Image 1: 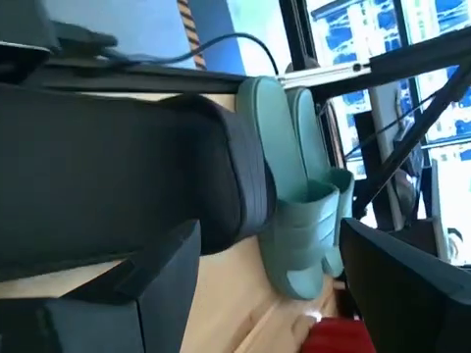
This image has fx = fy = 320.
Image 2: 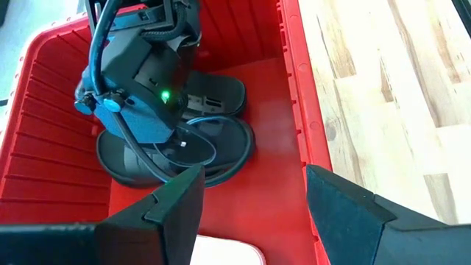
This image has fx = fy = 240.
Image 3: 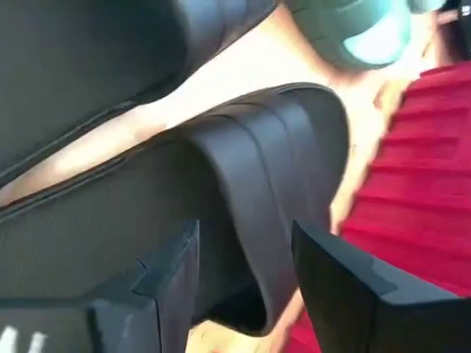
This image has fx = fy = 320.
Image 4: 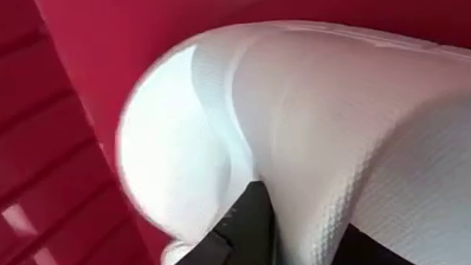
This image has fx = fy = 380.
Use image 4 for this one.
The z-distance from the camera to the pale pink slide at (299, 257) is 7.9 cm.
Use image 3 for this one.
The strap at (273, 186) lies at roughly 13.6 cm from the camera.
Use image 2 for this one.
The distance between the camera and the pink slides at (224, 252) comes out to 38.9 cm.
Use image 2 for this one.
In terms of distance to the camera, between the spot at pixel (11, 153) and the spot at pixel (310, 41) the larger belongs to the spot at pixel (310, 41).
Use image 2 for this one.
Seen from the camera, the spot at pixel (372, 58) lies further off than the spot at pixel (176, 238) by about 35.9 cm.
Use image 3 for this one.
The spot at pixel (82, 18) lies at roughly 11.8 cm from the camera.
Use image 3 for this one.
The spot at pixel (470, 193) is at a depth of 21.2 cm.
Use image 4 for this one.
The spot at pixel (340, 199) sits 7.3 cm from the camera.
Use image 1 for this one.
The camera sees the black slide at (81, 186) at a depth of 15.2 cm.
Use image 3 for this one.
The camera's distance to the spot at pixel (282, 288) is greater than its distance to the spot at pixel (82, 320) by 10.8 cm.
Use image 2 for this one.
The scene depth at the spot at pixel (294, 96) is 23.0 cm.
